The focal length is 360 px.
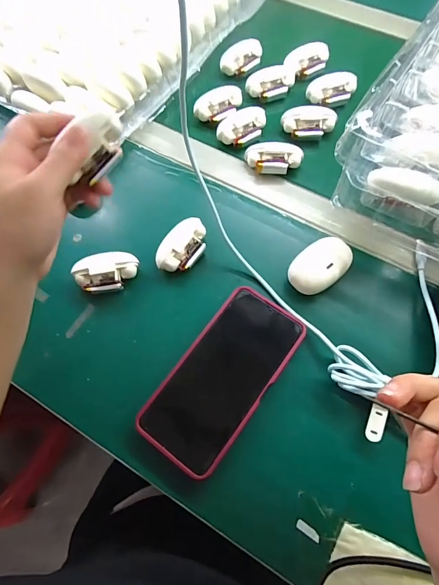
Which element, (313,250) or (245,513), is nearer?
(245,513)

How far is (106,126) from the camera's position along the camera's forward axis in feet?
0.851

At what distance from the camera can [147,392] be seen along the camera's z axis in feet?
1.107

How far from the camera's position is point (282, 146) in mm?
414

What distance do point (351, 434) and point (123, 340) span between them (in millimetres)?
227

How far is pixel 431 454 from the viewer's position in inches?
7.26

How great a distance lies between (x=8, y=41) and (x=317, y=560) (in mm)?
679

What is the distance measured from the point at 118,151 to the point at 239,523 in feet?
1.022

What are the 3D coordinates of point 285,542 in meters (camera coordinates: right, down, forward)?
(0.053, 0.200, 0.289)

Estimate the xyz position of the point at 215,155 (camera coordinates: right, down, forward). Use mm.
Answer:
(-4, -168, 442)

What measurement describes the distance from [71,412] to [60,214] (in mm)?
181

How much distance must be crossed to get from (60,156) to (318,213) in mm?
274

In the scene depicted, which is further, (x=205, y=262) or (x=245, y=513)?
(x=205, y=262)

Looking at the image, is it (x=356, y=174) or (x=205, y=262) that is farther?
(x=205, y=262)

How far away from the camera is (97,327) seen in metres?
0.365

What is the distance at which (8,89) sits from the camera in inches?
17.78

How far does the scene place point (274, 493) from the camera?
302 millimetres

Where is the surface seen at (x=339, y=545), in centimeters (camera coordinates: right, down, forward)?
(9.5, 20.1, 28.7)

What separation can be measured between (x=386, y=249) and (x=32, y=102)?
17.64 inches

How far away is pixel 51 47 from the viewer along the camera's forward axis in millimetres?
476

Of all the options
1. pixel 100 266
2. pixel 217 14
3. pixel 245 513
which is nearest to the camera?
pixel 245 513

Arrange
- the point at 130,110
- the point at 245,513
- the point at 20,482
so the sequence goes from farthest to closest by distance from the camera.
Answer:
1. the point at 20,482
2. the point at 130,110
3. the point at 245,513

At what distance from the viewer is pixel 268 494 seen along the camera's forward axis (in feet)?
0.991
